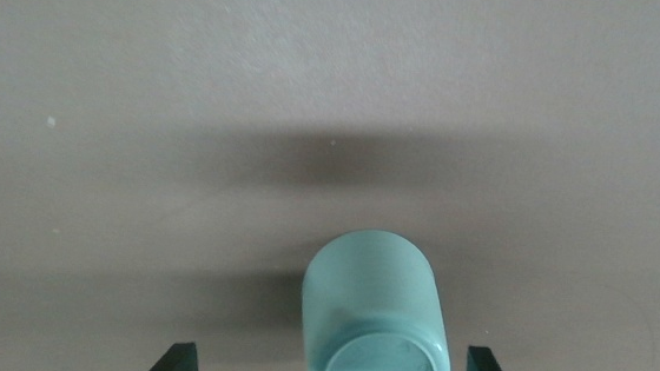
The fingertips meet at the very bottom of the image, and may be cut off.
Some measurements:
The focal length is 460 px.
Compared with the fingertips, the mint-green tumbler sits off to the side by 0.6 inches to the right.
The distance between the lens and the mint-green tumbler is 6.6 inches.
